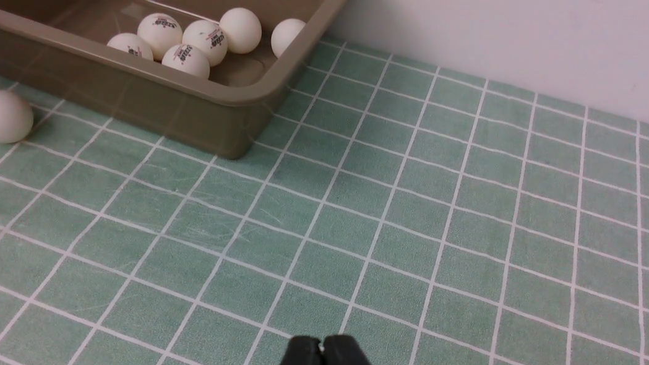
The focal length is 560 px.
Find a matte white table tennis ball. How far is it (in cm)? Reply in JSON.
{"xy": [4, 112], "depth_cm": 42.4}
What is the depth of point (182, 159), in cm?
45.5
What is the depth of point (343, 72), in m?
0.548
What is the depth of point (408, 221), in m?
0.435
